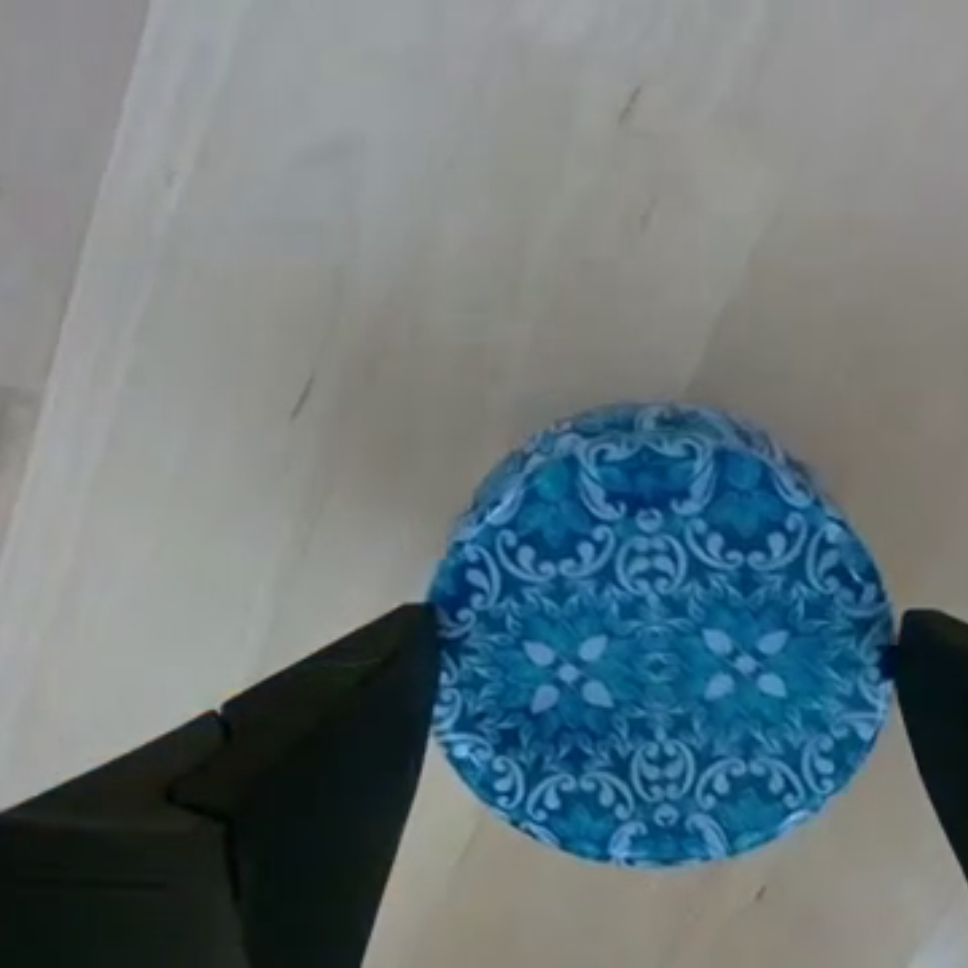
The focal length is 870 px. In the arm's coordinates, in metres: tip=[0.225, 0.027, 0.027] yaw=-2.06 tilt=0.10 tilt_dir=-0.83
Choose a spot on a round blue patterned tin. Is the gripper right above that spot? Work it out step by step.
Round blue patterned tin: at (662, 603)
Where the gripper would land: (661, 636)
Gap right in the image ~ 0.000 m
Gap up in the image ~ 0.004 m
Image right, in the arm's axes = (cos(yaw), sin(yaw)) = (cos(-2.06), sin(-2.06)) = (-0.470, -0.883)
Image up, in the arm's axes = (-sin(yaw), cos(yaw)) = (0.883, -0.470)
Move = gap right * image right + gap up * image up = 0.000 * (-0.470, -0.883) + 0.004 * (0.883, -0.470) = (0.004, -0.002) m
Target = tip + move = (0.225, 0.027) + (0.004, -0.002) = (0.229, 0.025) m
Distance to move = sqrt(0.004**2 + (-0.002)**2) = 0.004 m
Lined up (within 0.02 m)? 0.004 < 0.02, so yes
